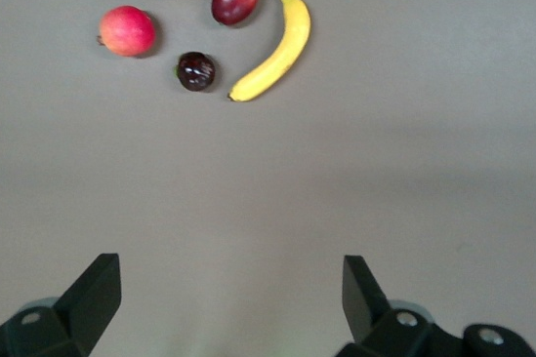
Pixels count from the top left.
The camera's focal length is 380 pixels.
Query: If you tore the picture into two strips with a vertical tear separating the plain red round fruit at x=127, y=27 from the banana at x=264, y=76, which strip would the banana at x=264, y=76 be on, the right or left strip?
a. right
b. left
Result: a
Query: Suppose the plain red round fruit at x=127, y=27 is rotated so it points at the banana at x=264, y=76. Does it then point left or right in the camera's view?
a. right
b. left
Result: a
